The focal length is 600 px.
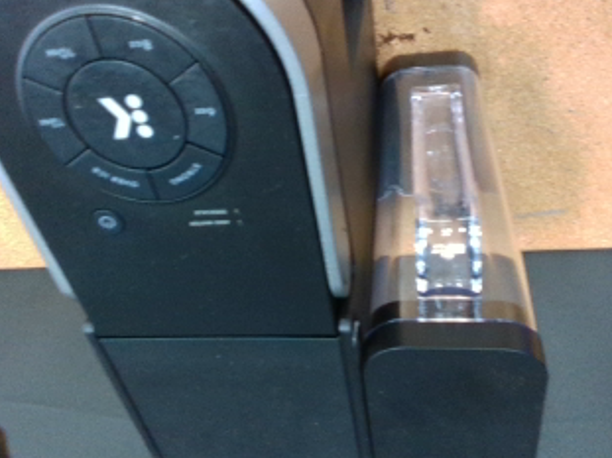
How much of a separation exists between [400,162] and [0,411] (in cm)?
41.4

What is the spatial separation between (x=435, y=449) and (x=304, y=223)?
0.15 meters

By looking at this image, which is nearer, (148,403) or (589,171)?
(148,403)

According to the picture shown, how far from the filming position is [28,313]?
2.089 feet

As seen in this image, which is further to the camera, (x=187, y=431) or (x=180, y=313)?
(x=187, y=431)

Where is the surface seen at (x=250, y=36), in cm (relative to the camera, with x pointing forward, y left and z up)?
(17.3, 1.6, 5.5)

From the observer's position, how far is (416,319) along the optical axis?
26.2cm

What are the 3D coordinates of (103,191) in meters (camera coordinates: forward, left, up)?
(0.217, 0.072, 0.013)

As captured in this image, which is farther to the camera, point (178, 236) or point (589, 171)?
point (589, 171)

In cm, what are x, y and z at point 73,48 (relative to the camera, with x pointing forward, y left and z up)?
(18.2, 6.9, 5.4)

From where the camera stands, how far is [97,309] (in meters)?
0.26

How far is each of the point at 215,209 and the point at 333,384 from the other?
4.09 inches

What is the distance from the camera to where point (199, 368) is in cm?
27.7

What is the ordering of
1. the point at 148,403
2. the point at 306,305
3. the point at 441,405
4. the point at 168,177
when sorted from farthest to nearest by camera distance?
the point at 148,403 → the point at 441,405 → the point at 306,305 → the point at 168,177

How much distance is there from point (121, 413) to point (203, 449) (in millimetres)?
224

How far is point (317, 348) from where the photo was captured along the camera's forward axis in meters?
0.26

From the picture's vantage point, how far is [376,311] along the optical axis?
276mm

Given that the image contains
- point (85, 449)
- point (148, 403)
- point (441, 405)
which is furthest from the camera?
point (85, 449)

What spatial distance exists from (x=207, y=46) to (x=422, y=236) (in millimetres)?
128

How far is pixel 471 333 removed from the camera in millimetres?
252

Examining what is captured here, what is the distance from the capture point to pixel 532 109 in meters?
0.50

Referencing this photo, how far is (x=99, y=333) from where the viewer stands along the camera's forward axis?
0.27 metres

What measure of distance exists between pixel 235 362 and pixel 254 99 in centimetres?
13.2
